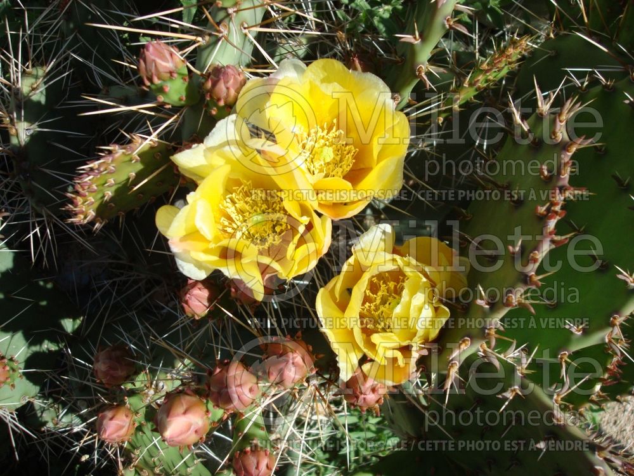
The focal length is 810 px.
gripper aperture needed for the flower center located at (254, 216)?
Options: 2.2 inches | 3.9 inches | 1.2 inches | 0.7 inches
1.2 inches
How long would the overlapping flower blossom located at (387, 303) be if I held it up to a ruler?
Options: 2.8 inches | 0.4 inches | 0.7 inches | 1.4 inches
2.8 inches
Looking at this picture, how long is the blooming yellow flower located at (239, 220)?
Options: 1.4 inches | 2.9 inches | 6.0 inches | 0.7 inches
2.9 inches
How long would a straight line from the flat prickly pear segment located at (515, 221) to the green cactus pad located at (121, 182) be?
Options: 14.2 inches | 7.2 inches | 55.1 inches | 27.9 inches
7.2 inches
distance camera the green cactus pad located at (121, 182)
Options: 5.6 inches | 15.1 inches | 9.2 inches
15.1 inches
